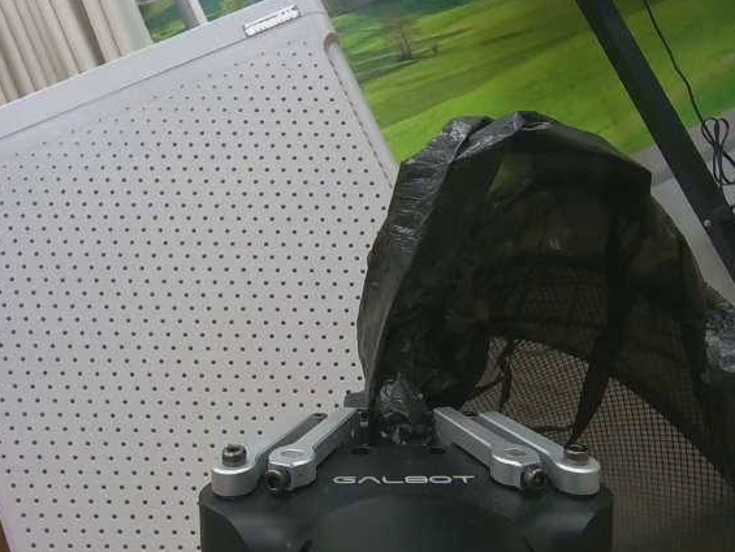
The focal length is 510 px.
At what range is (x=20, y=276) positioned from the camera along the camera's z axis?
1.825 feet

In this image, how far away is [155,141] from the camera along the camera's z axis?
0.585 m

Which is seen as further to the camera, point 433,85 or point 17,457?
point 433,85

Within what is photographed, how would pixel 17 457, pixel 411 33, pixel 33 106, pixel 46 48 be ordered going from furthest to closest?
pixel 411 33 > pixel 46 48 > pixel 33 106 > pixel 17 457

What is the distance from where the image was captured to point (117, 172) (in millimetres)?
578

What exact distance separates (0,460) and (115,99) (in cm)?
41.3

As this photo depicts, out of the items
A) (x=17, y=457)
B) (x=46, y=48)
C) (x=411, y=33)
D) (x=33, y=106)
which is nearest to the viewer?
(x=17, y=457)

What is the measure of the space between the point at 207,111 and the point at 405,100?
66.0 cm

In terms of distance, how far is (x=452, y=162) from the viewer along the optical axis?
0.550ft

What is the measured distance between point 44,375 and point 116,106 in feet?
1.024

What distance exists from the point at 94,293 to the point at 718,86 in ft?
4.389

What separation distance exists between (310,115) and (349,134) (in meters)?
0.051

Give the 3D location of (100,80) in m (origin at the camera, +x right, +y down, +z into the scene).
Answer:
(-0.311, -0.228, 0.595)

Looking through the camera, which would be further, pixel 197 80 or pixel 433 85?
pixel 433 85

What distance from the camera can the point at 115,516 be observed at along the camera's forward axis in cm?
51.7

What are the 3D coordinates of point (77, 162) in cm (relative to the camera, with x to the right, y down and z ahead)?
(-33.0, -12.9, 57.9)

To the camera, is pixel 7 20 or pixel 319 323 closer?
pixel 319 323

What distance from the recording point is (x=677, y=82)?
3.862 ft

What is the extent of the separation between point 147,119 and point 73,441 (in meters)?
0.364

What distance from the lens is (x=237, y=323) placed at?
553 millimetres

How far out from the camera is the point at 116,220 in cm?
56.8

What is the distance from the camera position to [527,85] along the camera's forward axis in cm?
117.0

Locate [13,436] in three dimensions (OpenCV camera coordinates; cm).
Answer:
(-37.2, 16.9, 52.8)
